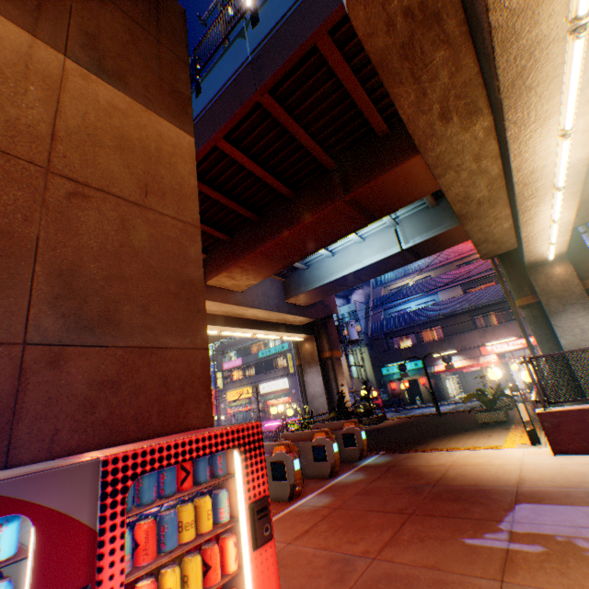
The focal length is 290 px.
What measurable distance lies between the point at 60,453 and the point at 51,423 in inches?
8.0

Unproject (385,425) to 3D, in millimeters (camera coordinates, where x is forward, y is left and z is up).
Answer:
(16406, -5050, -7306)

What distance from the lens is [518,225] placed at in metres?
9.56

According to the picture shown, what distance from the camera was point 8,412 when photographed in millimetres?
1866

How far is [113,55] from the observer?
3545 millimetres

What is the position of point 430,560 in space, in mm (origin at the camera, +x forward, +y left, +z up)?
(3662, -1688, -3313)

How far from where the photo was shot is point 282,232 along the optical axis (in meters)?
10.7

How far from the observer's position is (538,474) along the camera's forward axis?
5.76 m

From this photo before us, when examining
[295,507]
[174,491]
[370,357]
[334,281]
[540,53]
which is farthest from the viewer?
[370,357]

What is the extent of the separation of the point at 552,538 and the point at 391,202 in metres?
8.57

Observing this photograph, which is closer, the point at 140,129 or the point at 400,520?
the point at 140,129

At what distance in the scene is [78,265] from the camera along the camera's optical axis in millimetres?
2467

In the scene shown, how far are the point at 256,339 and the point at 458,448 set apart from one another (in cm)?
3674

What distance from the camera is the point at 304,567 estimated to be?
4.01 m

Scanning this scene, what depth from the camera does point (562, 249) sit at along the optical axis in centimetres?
1251

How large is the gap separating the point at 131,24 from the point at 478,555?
8.17 metres

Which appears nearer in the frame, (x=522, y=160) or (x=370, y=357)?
(x=522, y=160)

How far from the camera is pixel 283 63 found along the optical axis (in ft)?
21.6

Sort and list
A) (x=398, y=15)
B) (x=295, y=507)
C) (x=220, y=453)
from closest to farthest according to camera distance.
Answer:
(x=220, y=453) < (x=398, y=15) < (x=295, y=507)

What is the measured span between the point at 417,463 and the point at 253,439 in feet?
25.2

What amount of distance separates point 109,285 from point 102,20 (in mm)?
3488

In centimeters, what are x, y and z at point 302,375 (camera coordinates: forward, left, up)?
(2145, -57, -593)
